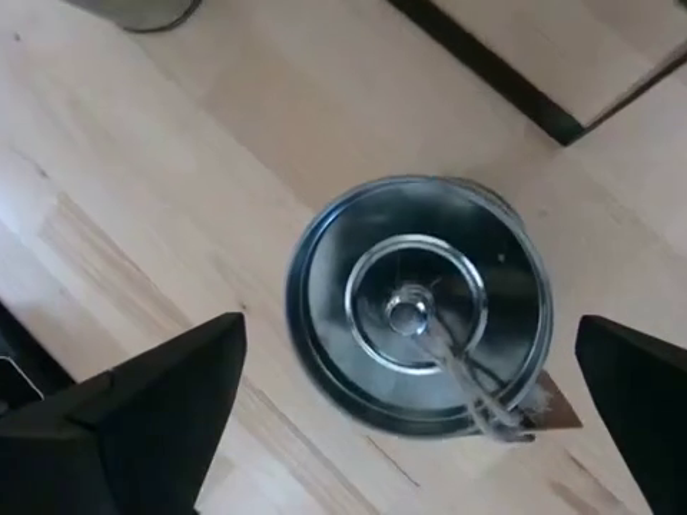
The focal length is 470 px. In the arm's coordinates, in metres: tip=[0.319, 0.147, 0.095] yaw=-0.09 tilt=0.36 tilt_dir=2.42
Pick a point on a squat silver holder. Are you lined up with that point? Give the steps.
Squat silver holder: at (417, 309)
Where the gripper would land: (431, 312)
Gap right in the image ≈ -0.004 m
Gap up in the image ≈ 0.001 m
Image right, in the arm's axes = (cos(yaw), sin(yaw)) = (cos(-0.09), sin(-0.09)) = (0.996, -0.090)
Image up, in the arm's axes = (-sin(yaw), cos(yaw)) = (0.090, 0.996)
Move = gap right × image right + gap up × image up = -0.004 × (0.996, -0.090) + 0.001 × (0.090, 0.996) = (-0.004, 0.001) m
Target = tip + move = (0.319, 0.147) + (-0.004, 0.001) = (0.315, 0.148) m
Length of the move = √((-0.004)² + 0.001²) = 0.004 m
Lined up (within 0.02 m)? 0.004 < 0.02, so yes
